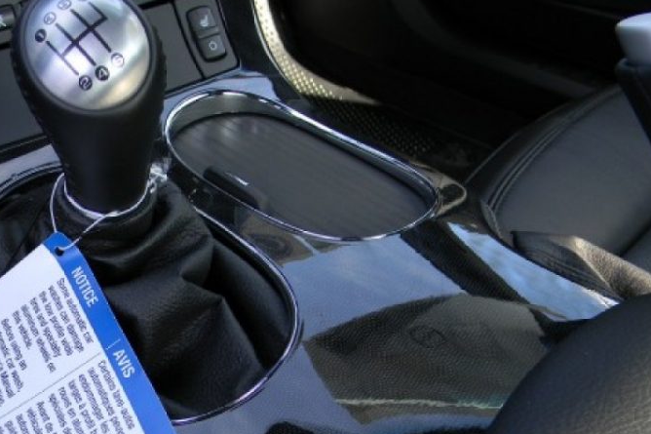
- Is the cup holder nearer to the camera than the black shifter lever, or the other way round?
- The black shifter lever.
